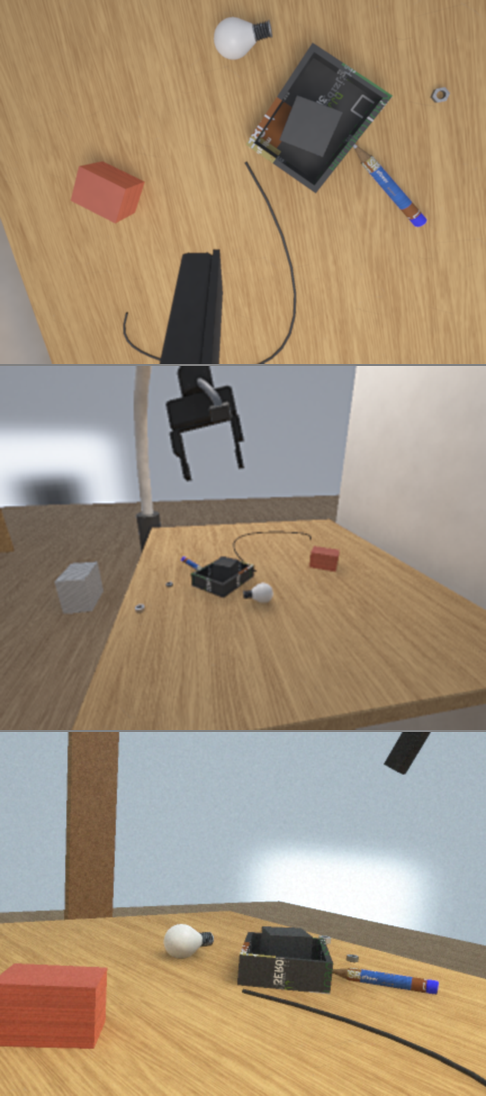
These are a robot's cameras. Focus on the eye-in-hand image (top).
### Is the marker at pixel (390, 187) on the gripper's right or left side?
Hmm, right.

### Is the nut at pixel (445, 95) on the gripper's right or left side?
Hmm, right.

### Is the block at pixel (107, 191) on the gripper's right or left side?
Hmm, left.

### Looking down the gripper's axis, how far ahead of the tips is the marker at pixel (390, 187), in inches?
6.8in along the approach axis.

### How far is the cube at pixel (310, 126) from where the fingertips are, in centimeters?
18.9cm, roughly.

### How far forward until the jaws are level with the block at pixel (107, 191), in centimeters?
20.8cm.

